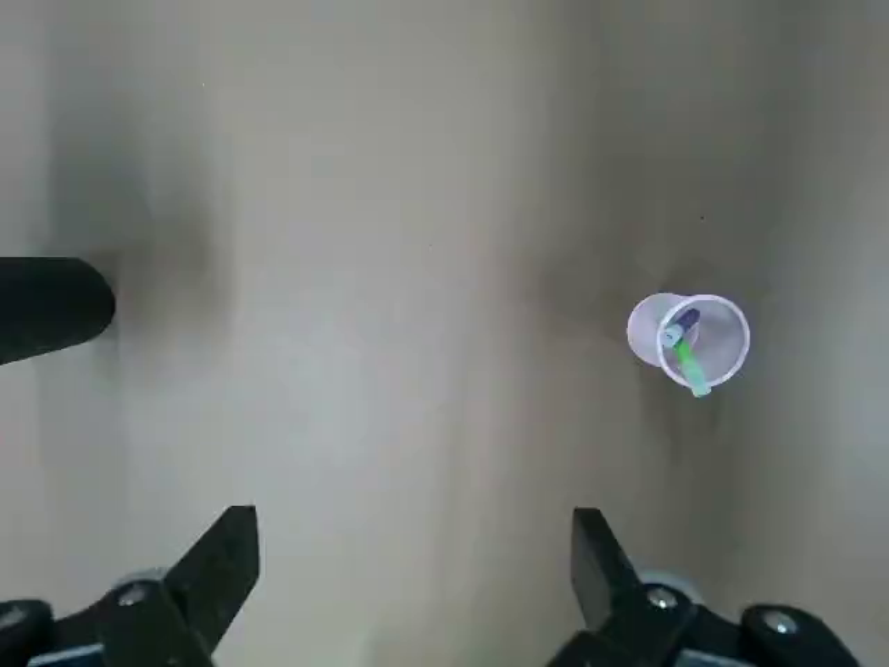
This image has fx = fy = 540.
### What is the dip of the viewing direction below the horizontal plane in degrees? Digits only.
82

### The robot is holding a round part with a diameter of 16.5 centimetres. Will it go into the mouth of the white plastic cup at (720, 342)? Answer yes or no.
No.

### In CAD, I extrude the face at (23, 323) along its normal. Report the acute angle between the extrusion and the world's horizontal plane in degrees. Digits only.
3

